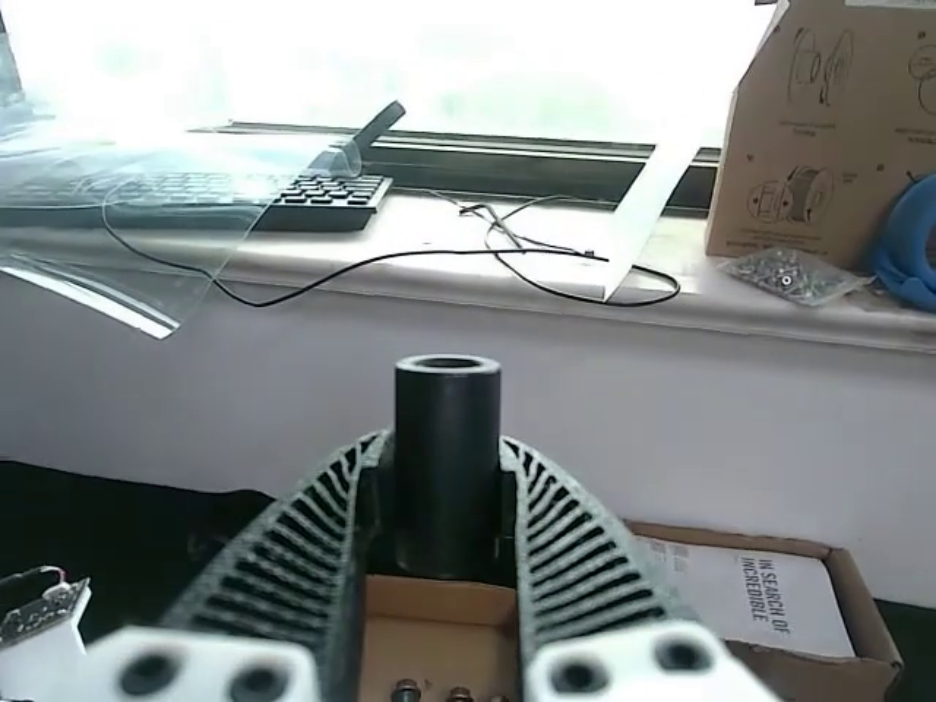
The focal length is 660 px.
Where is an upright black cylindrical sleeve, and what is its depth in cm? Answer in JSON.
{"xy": [449, 417], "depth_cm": 12.1}
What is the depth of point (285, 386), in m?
0.577
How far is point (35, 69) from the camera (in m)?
0.765
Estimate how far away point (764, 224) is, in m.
0.492
